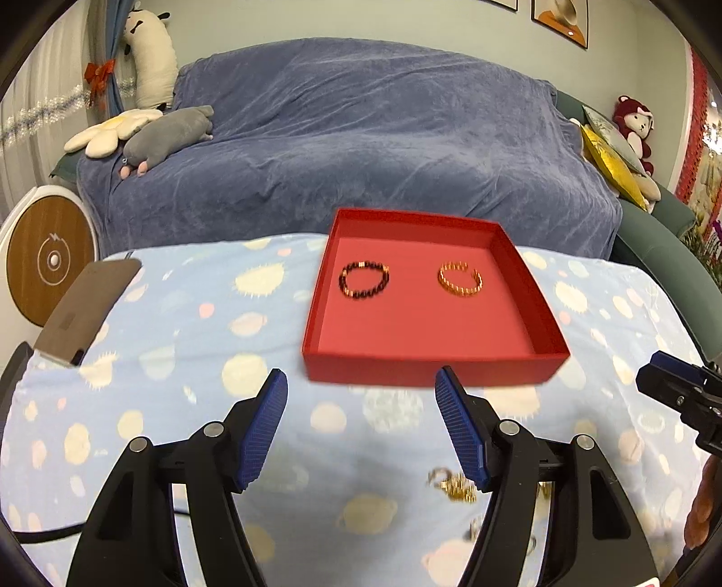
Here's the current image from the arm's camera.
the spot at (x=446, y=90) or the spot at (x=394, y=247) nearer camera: The spot at (x=394, y=247).
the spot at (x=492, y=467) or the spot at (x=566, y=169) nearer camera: The spot at (x=492, y=467).
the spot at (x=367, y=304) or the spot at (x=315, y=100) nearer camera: The spot at (x=367, y=304).
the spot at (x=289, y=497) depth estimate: 16 centimeters.
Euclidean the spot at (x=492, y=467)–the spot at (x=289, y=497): 17 centimeters.
